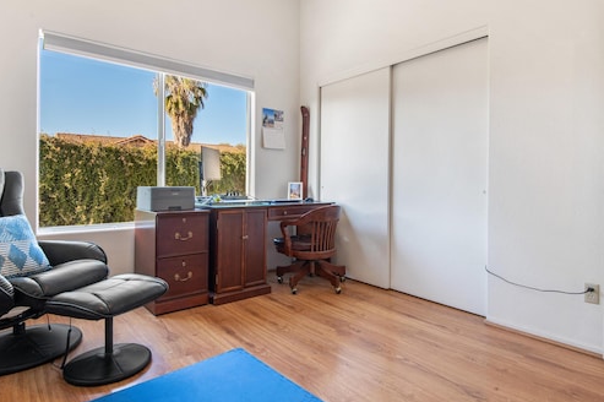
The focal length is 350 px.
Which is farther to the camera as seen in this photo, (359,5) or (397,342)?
(359,5)

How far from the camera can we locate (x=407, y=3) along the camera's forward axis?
118 inches

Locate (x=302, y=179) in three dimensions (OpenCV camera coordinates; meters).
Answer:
(0.01, -0.25, 4.09)

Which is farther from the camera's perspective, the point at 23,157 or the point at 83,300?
the point at 23,157

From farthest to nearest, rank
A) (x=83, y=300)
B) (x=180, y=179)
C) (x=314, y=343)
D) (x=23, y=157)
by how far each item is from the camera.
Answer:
(x=180, y=179)
(x=23, y=157)
(x=314, y=343)
(x=83, y=300)

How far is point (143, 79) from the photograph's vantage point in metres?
3.20

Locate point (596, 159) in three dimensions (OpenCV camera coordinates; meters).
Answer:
(1.74, -0.24, 2.01)

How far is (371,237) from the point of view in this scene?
3410 mm

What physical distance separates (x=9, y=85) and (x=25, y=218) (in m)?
1.06

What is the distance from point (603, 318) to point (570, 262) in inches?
13.1

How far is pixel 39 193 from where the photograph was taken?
107 inches

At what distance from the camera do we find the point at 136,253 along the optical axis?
9.82 feet

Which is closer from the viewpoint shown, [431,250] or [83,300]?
[83,300]

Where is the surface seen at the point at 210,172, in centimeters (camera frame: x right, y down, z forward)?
(-86, -27, 327)

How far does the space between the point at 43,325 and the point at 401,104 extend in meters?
3.23

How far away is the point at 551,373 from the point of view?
1.83 meters

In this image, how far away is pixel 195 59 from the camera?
334 cm

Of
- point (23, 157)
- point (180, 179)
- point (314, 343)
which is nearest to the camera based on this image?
point (314, 343)

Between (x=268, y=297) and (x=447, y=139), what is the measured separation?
2.01 m

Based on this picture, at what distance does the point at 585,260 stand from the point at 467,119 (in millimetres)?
1233

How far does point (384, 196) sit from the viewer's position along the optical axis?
3281 mm

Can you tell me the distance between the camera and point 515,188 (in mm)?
2352

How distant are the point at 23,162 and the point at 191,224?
1.26m
